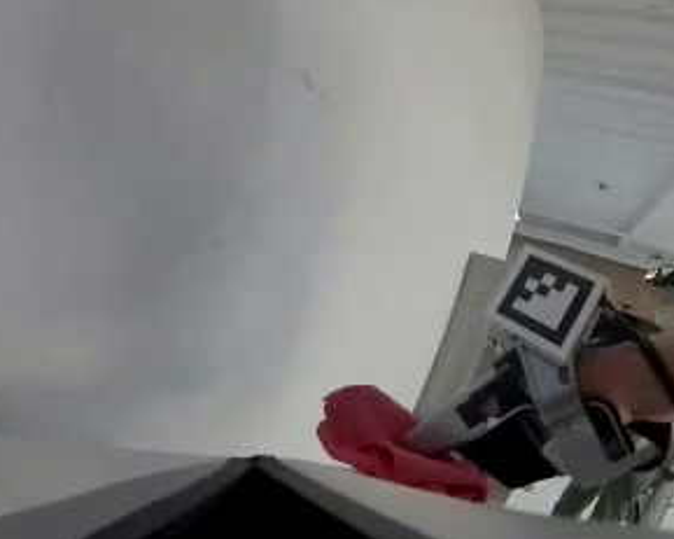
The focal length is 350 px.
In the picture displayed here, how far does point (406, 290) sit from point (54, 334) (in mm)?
657

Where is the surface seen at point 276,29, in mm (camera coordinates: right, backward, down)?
(-48, -305, -234)

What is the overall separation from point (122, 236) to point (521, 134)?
5.700 ft

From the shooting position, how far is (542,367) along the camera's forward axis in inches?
9.27

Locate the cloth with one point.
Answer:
(390, 439)

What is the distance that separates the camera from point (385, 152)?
0.535m

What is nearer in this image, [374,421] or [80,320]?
[80,320]

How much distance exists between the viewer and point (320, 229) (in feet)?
1.455

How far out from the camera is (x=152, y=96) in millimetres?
224

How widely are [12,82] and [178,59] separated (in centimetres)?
12.5

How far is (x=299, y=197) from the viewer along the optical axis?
0.394 metres

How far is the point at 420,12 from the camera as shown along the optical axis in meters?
0.536

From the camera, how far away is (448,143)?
2.487 feet

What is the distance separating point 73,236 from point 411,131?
54.1cm

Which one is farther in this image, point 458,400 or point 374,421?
point 374,421

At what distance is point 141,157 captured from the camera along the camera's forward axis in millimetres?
229

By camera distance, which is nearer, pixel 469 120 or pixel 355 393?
pixel 355 393

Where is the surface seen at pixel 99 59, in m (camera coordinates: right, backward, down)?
(-0.151, -0.183, -0.147)
